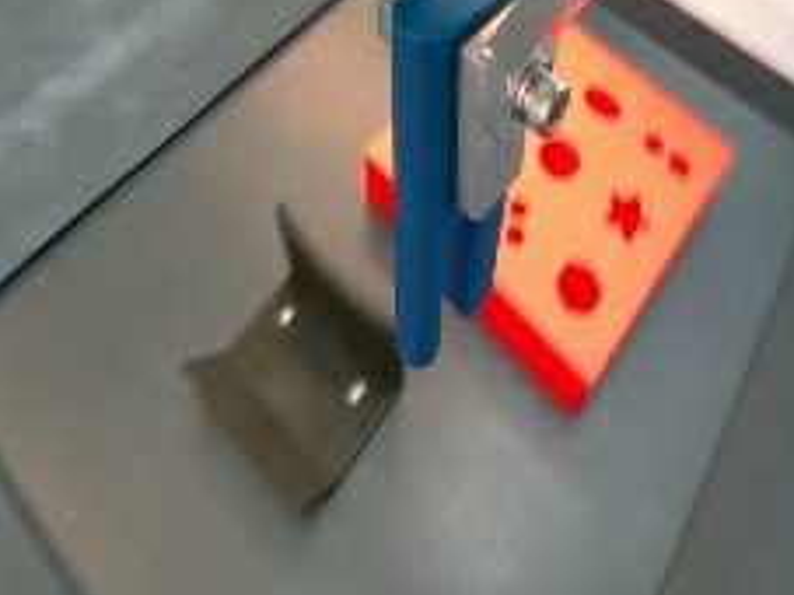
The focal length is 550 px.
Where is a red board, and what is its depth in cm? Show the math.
Location: (596, 215)
Opposite edges: (501, 336), (656, 86)
Apparent size = √((656 − 501)² + (336 − 86)²) = 294 px
Physical size ≈ 23.6 cm
Depth = focal length × physical size / apparent size = 550 × 23.6 / 294 = 44.1 cm
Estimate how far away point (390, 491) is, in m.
0.39
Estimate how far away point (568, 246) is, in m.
0.42
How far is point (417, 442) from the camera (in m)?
0.41
